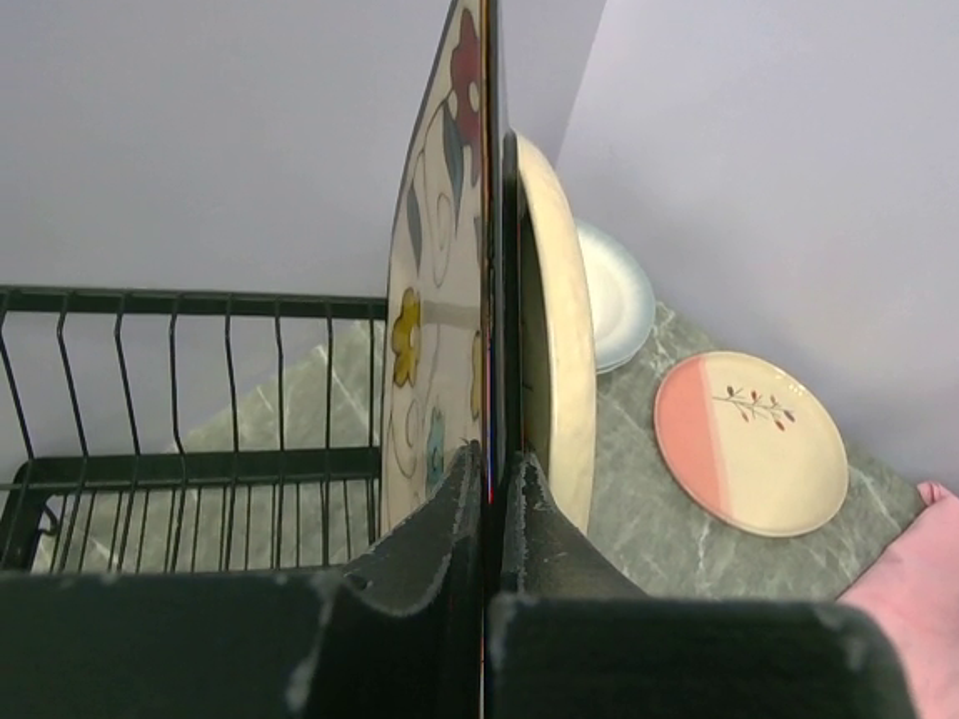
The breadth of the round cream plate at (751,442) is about 0.211 m.
